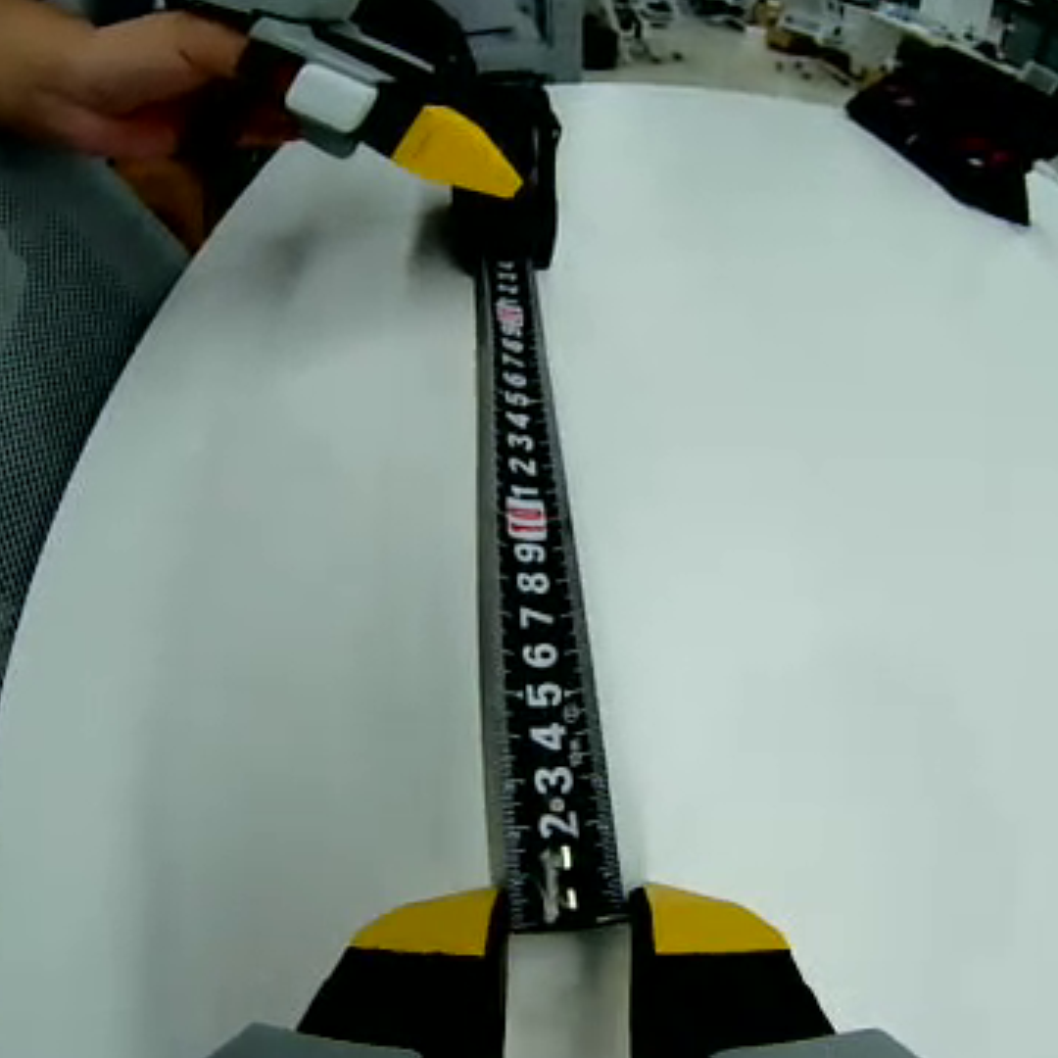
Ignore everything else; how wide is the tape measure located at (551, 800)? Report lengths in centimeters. 2.4
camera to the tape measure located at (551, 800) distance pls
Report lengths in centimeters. 12.2
